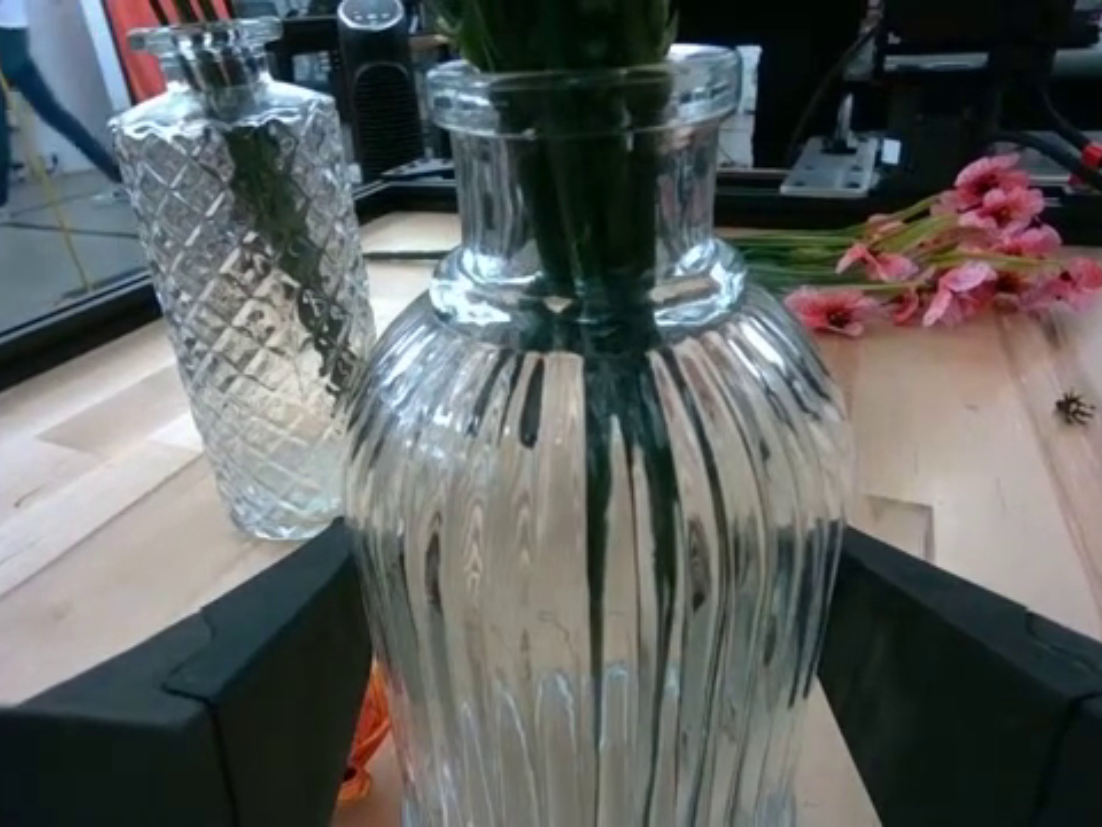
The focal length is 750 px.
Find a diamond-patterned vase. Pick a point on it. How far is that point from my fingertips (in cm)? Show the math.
Where the fingertips would meet: pixel (592, 550), depth ~ 11.0 cm
Diamond-patterned vase: pixel (228, 148), depth ~ 16.6 cm
Ahead = object depth - fingertip depth = 16.6 - 11.0 = 5.6 cm
Right of the fingertips ~ -7.6 cm
Down from the fingertips ~ -8.0 cm
Straight-line distance = sqrt(ahead**2 + right**2 + down**2) = sqrt(5.6**2 + (-7.6)**2 + (-8.0)**2) = 12.4 cm
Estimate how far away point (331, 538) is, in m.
0.097
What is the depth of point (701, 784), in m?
0.089
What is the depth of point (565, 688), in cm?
8.0
